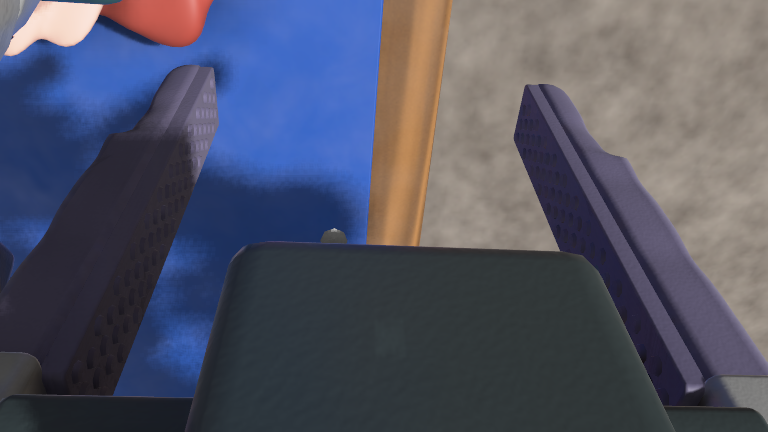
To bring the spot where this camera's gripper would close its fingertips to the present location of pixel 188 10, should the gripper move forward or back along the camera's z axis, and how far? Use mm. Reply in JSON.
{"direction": "forward", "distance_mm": 126}

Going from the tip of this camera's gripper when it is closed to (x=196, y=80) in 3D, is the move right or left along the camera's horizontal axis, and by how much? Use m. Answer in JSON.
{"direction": "left", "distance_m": 0.042}

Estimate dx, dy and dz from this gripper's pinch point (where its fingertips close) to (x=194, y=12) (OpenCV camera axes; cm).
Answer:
(-8.6, -6.7, 12.7)

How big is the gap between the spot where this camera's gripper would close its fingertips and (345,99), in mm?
206

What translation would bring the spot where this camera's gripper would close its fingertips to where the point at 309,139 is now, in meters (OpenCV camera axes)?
(-0.043, -0.017, 0.217)

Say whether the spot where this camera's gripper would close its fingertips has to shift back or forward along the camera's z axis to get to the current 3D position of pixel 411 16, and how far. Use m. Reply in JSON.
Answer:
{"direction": "forward", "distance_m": 0.177}

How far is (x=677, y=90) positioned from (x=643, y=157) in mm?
154

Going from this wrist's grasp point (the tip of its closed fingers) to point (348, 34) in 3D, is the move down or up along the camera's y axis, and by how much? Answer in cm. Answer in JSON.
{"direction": "up", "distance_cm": 7.1}

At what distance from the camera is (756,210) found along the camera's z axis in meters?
1.383

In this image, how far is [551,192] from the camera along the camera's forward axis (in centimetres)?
13.8

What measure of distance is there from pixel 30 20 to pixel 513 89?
3.342 ft

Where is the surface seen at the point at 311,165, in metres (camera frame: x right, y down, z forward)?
(-0.046, -0.032, 0.394)

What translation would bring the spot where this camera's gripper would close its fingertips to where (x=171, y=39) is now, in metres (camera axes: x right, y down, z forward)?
(-0.100, -0.056, 0.135)

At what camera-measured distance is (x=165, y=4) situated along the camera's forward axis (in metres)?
0.290

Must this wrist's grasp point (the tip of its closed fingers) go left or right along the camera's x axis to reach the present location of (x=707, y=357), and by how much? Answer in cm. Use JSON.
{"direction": "right", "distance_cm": 4.9}

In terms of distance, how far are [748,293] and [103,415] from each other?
5.754 feet

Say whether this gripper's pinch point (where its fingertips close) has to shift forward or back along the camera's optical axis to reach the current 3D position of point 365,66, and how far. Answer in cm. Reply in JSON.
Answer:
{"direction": "forward", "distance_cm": 19.0}

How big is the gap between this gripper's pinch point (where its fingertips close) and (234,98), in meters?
0.220

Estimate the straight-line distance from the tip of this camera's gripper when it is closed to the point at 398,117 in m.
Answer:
0.216

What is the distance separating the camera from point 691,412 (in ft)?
0.218
